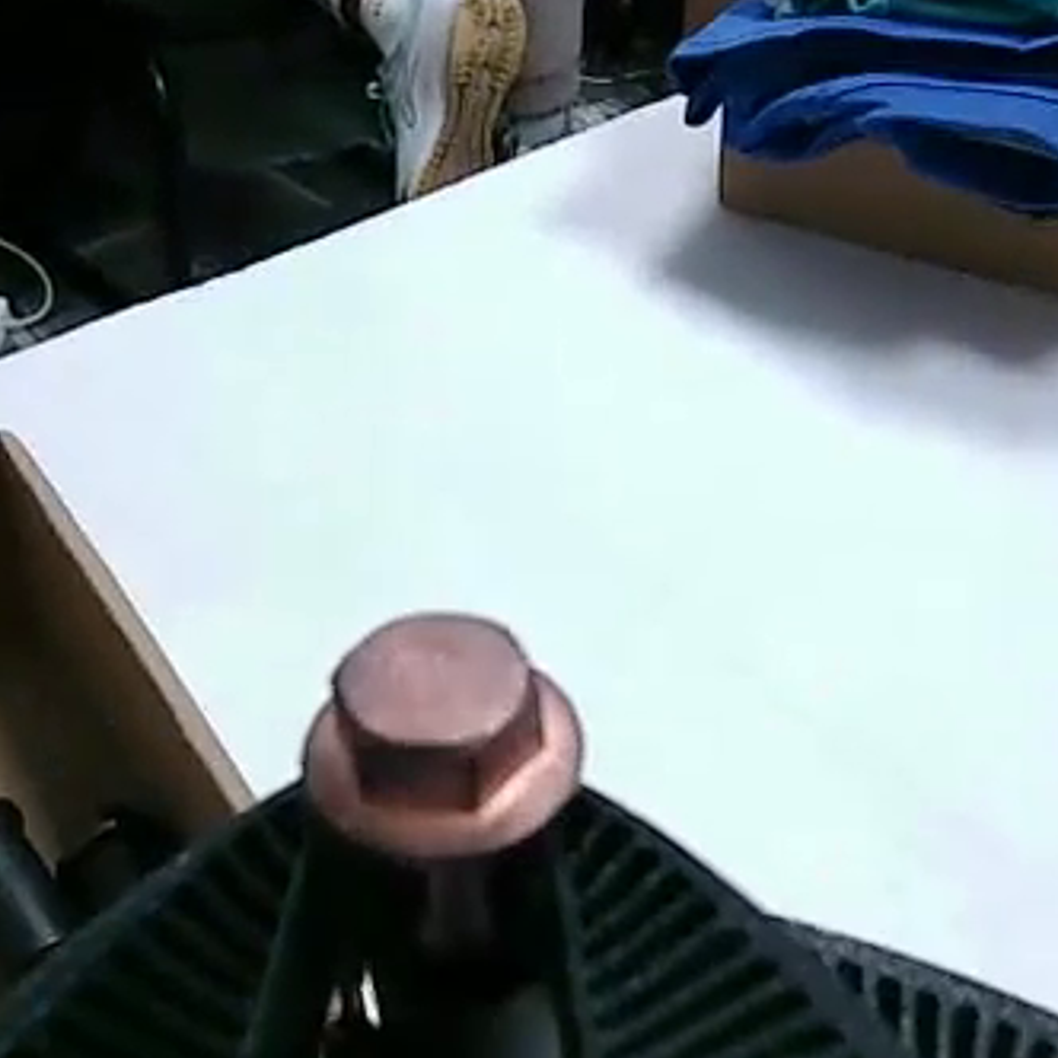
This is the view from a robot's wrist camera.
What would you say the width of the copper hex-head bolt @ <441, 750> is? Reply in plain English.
The span of the copper hex-head bolt @ <441, 750> from edge to edge is 2.0 cm.
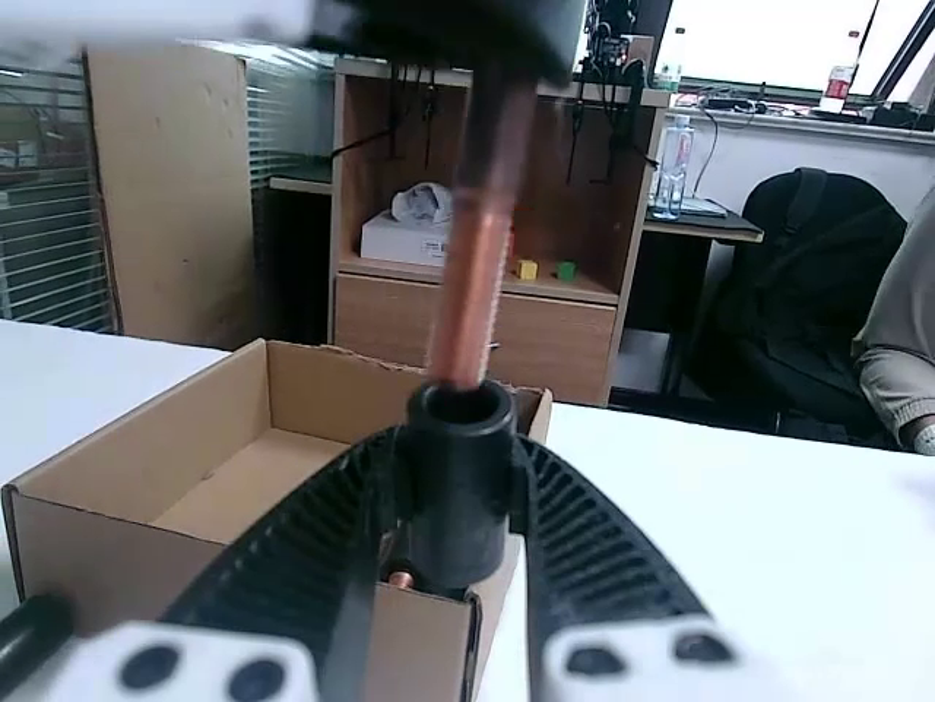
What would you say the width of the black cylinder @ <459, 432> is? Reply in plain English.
The span of the black cylinder @ <459, 432> from edge to edge is 1.8 cm.
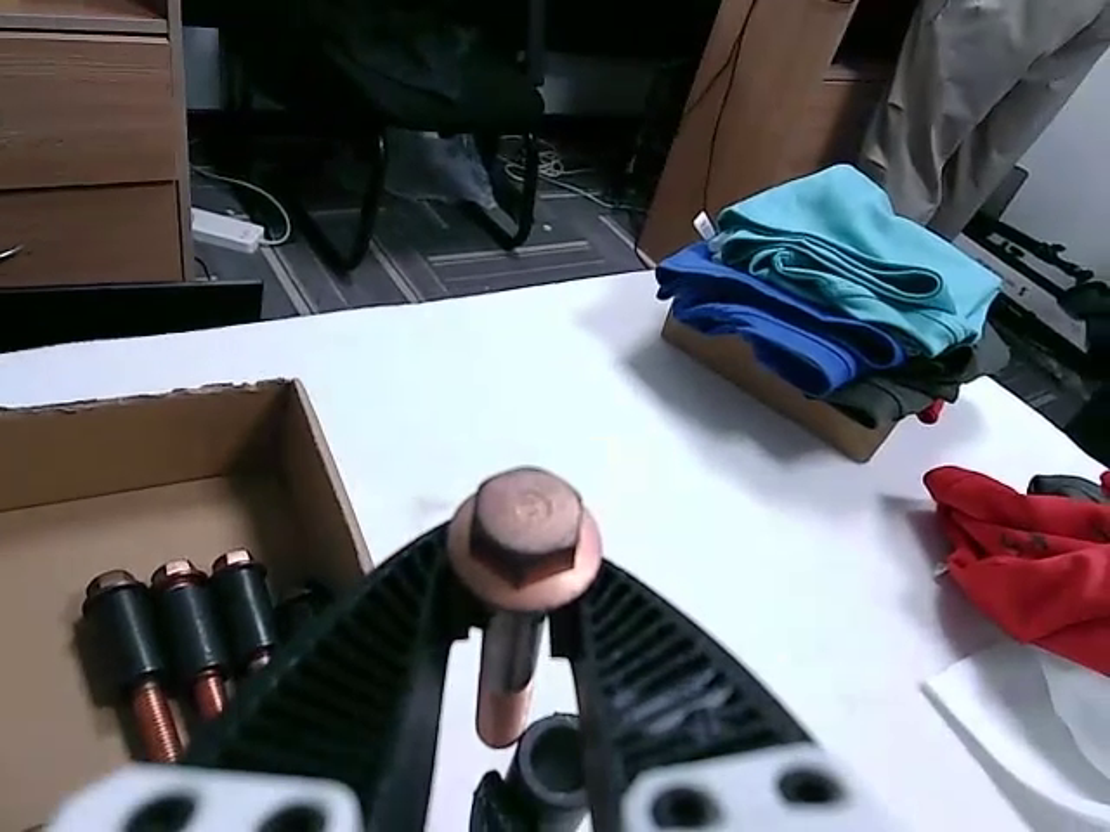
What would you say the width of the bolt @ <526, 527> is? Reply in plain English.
The span of the bolt @ <526, 527> from edge to edge is 1.5 cm.
